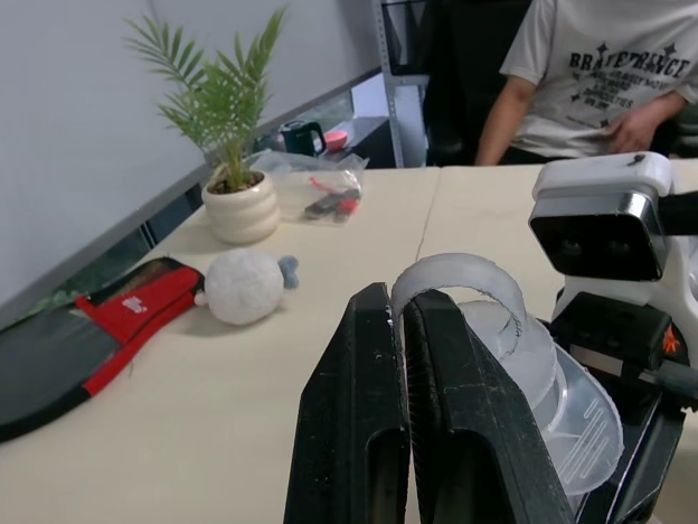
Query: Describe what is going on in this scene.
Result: A black gripper reaches over a pale table, with a translucent curved piece at its fingertips. On the table are a potted plant, a fluffy white ball, a clear plastic bag and a red and black item, with other robot equipment on the right. A person in a printed T-shirt sits on the far side.
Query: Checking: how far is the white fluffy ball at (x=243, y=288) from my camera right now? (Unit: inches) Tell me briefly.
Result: It's roughly 16.6 inches from the lens.
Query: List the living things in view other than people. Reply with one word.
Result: Plant
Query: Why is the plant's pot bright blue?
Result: It isn't blue; the pot is cream-white.
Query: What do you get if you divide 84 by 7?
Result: Dividing 84 by 7 gives 12.
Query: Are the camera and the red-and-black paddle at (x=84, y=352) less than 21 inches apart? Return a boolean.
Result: True
